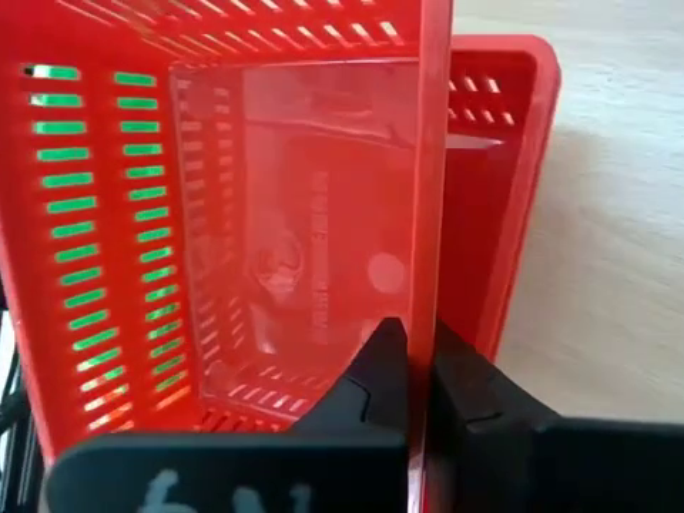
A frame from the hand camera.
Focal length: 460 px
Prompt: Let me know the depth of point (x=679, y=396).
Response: About 10.3 in.

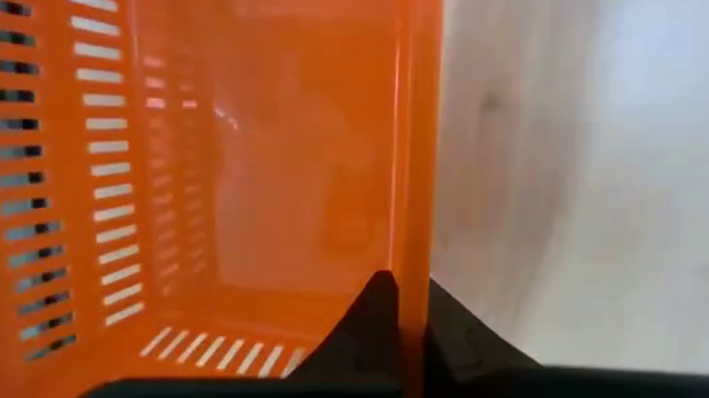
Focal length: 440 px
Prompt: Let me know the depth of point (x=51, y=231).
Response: About 5.5 in.

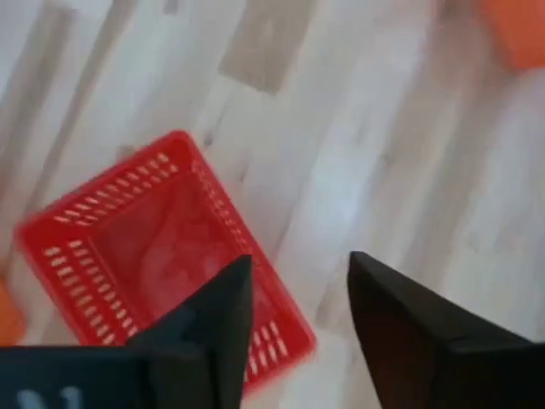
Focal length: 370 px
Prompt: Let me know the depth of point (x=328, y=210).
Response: About 11.3 in.

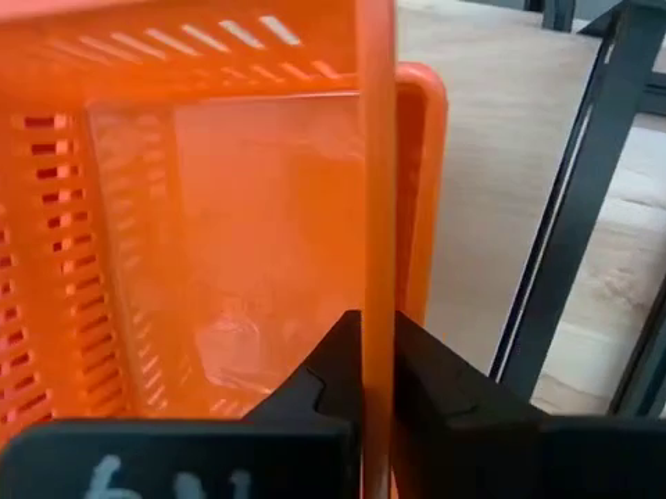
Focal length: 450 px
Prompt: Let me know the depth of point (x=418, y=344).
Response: About 3.2 in.

